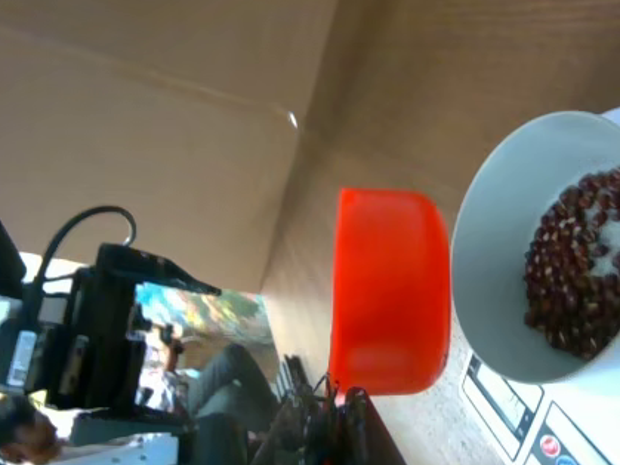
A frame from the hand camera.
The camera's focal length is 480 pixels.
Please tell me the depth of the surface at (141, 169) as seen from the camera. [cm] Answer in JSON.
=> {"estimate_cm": 98.0}
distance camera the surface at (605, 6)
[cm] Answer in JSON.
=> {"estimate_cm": 29.8}
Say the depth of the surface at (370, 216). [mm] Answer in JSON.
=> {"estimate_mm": 114}
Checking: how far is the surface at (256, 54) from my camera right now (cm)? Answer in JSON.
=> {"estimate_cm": 93.3}
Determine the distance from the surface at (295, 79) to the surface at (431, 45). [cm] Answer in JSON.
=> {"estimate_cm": 47.9}
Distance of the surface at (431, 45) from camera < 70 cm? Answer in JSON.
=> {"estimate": true}
